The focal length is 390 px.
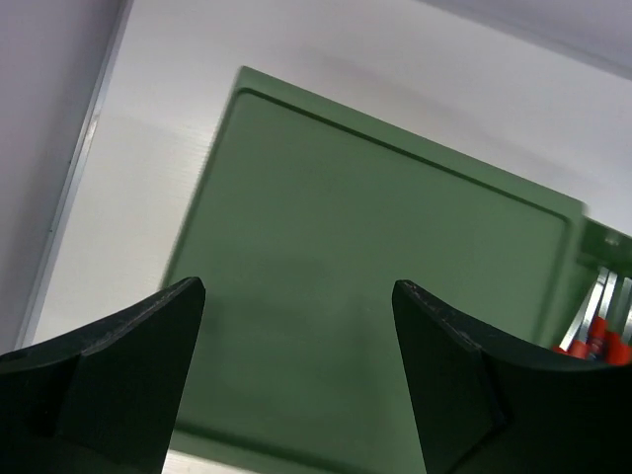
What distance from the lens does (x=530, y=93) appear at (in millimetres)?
465

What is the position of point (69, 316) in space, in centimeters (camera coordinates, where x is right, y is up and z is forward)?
(-24.1, -7.3, 37.9)

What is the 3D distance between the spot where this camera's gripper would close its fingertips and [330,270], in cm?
5.1

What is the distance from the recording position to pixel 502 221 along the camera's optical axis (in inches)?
8.45

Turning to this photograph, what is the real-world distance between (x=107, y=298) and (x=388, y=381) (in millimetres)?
308

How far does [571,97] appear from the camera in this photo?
1.552ft

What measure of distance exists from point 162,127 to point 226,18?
5.51 inches

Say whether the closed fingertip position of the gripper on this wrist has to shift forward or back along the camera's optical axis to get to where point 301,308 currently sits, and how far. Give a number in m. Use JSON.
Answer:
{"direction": "forward", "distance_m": 0.045}

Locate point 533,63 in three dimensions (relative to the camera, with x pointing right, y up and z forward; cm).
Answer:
(27.3, 22.1, 46.9)

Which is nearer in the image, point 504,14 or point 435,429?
point 435,429

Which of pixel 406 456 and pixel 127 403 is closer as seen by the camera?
pixel 127 403

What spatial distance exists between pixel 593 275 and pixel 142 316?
0.336 metres

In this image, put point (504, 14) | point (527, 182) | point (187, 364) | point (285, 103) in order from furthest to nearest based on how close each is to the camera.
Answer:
point (504, 14) > point (527, 182) > point (285, 103) > point (187, 364)

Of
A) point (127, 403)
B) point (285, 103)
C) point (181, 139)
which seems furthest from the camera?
point (181, 139)

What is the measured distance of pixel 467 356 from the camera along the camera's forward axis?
0.263ft

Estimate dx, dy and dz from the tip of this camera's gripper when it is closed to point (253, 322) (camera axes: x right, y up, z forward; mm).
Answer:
(-23, -22, 41)

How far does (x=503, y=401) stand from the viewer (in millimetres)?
66

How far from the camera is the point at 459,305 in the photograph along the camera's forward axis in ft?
0.684

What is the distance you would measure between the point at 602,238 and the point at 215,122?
1.173ft

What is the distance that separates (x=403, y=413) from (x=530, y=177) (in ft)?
1.230

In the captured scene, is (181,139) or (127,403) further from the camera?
(181,139)

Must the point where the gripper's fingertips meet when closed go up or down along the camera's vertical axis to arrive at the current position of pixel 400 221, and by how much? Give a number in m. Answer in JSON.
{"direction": "up", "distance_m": 0.028}

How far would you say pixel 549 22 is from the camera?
0.441 m

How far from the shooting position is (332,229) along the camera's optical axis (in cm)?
19.9

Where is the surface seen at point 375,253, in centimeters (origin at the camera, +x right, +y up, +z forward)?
(3.3, -0.5, 20.2)

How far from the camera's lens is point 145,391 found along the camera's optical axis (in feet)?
0.327

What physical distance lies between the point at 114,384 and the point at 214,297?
4.09 inches
